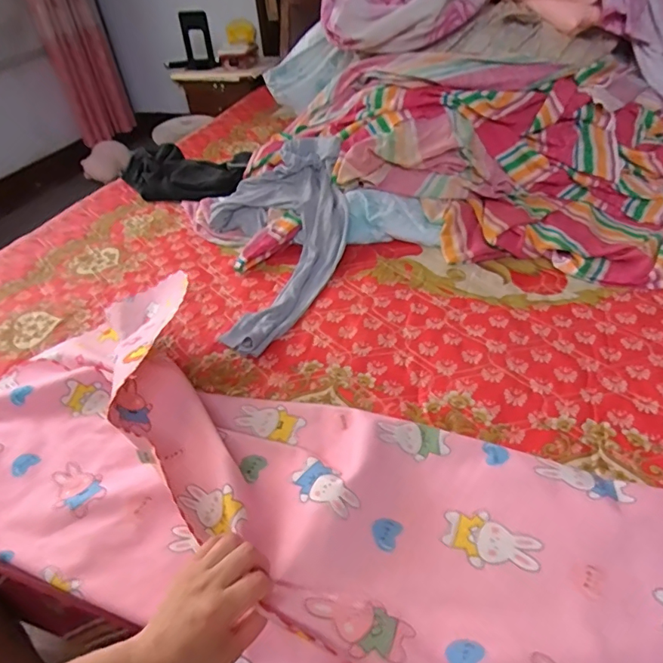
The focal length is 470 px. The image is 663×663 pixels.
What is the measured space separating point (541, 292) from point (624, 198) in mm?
390

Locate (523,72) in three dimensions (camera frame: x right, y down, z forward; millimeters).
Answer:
(413, -558, 1009)

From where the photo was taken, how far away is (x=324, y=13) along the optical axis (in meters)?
1.100

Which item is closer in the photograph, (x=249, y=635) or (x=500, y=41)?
(x=249, y=635)

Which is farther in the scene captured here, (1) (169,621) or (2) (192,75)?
(2) (192,75)

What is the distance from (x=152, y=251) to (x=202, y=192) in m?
0.233

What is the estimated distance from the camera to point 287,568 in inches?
18.31

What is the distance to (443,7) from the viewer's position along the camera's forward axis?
3.293 feet

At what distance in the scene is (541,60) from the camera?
105.2 cm

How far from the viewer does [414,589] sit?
0.459m

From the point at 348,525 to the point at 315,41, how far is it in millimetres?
1212

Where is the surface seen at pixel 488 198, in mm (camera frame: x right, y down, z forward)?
(339, -287, 1011)

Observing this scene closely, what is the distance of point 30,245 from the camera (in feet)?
3.622

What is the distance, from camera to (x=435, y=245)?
0.954 metres

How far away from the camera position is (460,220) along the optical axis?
96.1 centimetres

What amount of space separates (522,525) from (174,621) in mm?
351

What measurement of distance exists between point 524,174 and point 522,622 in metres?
0.898

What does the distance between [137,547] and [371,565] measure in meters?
0.260

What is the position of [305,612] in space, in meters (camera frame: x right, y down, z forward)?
(-0.024, 0.253, 0.424)

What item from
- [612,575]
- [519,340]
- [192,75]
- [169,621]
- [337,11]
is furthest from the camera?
[192,75]

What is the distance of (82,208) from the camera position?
48.50 inches

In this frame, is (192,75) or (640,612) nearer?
(640,612)

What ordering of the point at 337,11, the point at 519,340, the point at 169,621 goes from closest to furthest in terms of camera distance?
the point at 169,621 → the point at 519,340 → the point at 337,11
